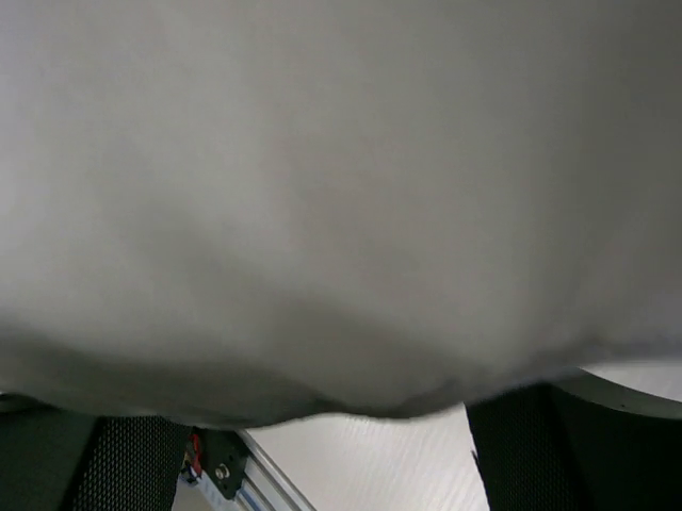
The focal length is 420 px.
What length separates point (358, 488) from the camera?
0.275m

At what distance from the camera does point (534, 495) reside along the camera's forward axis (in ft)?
0.283

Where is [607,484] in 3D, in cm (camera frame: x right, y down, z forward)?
(4.2, 3.5, 6.5)

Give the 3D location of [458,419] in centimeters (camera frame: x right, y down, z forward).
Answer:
(6.1, 8.3, 21.4)

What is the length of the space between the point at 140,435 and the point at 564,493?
8.8 centimetres

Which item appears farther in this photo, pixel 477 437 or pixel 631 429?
pixel 477 437

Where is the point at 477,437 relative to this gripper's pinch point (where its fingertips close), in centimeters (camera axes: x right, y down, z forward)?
(4.4, 3.2, -2.8)

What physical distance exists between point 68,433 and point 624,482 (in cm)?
8.8

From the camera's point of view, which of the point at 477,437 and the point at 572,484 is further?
the point at 477,437

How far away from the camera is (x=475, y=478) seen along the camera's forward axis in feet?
0.700

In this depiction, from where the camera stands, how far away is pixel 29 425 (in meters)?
0.062

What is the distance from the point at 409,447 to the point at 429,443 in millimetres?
15

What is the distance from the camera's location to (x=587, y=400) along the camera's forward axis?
0.238ft

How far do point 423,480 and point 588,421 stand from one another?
196 mm

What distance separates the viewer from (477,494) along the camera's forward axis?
0.214 m

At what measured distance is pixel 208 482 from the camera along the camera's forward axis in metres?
0.417

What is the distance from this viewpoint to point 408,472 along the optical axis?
0.243m

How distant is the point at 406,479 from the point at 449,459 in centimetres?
3.8

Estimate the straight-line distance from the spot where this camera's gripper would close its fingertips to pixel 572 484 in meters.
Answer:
0.090

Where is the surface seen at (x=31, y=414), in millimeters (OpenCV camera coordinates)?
(-48, 24, 65)

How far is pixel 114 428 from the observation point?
8.3 centimetres
